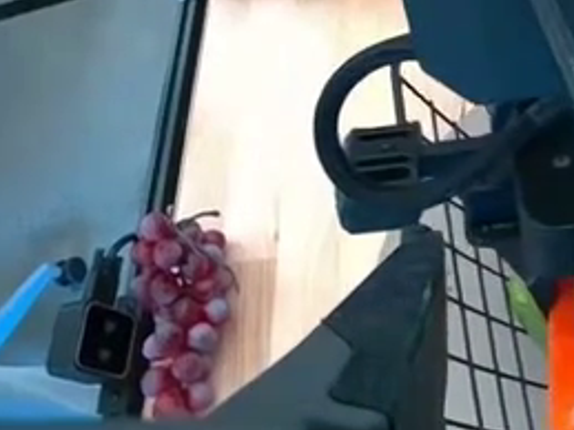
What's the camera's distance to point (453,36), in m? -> 0.172 metres
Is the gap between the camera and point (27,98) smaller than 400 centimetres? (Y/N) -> Y
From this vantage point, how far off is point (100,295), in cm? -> 51.9 centimetres
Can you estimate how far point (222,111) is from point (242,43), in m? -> 0.066 metres
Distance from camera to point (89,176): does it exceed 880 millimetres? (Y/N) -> Y
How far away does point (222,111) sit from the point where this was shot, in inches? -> 23.4 inches
